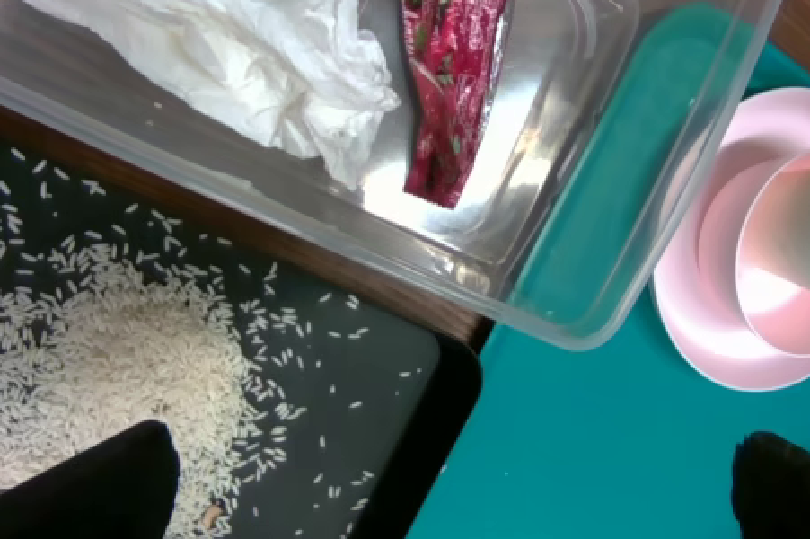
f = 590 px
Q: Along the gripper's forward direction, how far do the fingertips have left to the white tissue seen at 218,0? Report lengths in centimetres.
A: 18.2 centimetres
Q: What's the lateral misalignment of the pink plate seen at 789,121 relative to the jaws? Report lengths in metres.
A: Right by 0.199 metres
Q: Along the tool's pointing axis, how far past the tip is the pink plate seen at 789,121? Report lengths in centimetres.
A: 27.7 centimetres
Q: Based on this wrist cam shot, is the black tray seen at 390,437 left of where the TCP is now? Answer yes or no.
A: Yes
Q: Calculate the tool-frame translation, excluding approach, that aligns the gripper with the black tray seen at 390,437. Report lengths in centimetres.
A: Left by 3.8 centimetres, down by 16.4 centimetres
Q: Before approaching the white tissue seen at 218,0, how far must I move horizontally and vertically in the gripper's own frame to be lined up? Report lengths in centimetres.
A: Left by 9.7 centimetres, up by 5.9 centimetres
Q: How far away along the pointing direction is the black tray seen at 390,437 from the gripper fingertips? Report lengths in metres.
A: 0.173 metres
